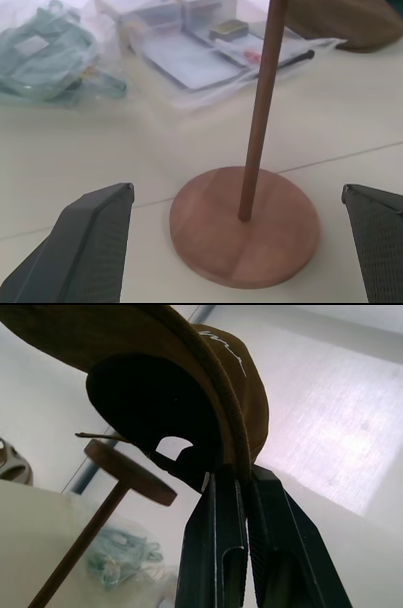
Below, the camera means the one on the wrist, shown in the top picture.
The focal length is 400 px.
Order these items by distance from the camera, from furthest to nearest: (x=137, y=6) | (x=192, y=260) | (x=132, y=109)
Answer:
(x=137, y=6), (x=132, y=109), (x=192, y=260)

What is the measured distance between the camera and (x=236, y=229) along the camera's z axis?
353 millimetres

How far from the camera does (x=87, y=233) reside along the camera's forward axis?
0.069 m

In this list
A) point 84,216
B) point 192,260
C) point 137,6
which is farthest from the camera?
point 137,6

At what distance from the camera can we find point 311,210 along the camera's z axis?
37.1cm

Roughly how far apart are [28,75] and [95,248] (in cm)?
48.1

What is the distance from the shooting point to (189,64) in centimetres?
58.1

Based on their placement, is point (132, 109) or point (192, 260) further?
point (132, 109)

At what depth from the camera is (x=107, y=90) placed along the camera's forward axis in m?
0.499

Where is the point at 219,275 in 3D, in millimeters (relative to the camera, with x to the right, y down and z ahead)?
(15, 100, 317)

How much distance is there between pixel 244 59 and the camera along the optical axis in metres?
0.582

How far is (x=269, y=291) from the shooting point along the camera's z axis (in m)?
0.316

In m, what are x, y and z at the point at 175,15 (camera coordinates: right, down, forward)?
(-0.042, -0.220, 0.650)

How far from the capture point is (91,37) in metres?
0.544

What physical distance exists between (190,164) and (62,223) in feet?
1.168

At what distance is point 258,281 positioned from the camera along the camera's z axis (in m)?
0.313

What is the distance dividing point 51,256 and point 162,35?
616mm

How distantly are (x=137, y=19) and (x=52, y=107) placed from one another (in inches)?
8.31

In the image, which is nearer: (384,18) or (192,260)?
(192,260)

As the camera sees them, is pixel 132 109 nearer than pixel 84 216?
No

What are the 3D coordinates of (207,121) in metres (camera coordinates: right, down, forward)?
(0.007, -0.036, 0.487)

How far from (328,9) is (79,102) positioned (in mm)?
430

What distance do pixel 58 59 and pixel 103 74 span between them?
0.063m
